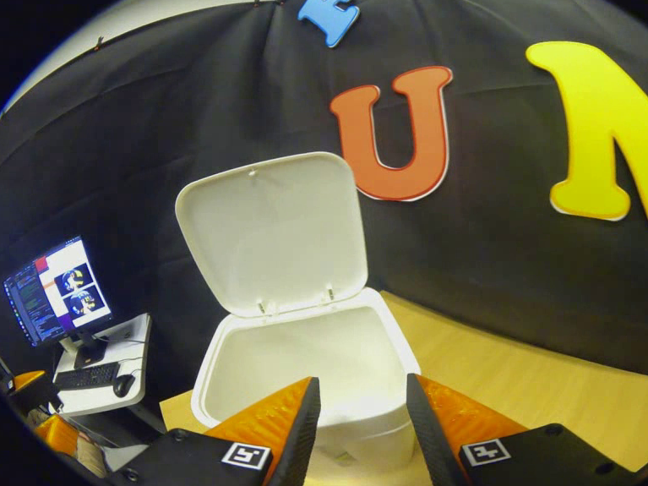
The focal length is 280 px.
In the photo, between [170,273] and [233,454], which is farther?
[170,273]

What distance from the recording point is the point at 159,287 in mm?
922

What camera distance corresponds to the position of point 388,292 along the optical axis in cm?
70.6

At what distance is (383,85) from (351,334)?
0.518 m

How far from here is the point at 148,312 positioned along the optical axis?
89.1 cm

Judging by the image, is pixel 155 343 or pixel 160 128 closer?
pixel 160 128

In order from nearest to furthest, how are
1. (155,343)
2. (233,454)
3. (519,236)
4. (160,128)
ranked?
1. (233,454)
2. (519,236)
3. (160,128)
4. (155,343)

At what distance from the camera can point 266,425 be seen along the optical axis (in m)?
0.087

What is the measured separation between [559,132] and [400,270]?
0.474 m

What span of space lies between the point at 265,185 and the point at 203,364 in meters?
0.223

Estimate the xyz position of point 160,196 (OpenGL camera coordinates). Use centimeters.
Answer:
(-60.2, 20.1, -85.4)

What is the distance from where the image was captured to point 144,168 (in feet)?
2.654

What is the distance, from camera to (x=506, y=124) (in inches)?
11.69

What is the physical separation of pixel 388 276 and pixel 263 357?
0.409 metres

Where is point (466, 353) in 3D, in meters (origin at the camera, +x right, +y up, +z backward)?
(0.288, -0.256, -0.456)

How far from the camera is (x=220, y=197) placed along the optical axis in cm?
26.2

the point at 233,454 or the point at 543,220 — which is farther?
the point at 543,220

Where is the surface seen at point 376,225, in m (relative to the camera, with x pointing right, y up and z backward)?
(0.120, 0.048, -0.619)

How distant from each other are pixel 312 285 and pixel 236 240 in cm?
10.7

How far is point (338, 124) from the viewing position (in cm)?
60.1

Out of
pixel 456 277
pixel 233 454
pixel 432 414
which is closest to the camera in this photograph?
pixel 233 454

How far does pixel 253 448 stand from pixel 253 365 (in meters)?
0.309

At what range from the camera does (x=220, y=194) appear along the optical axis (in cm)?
26.1
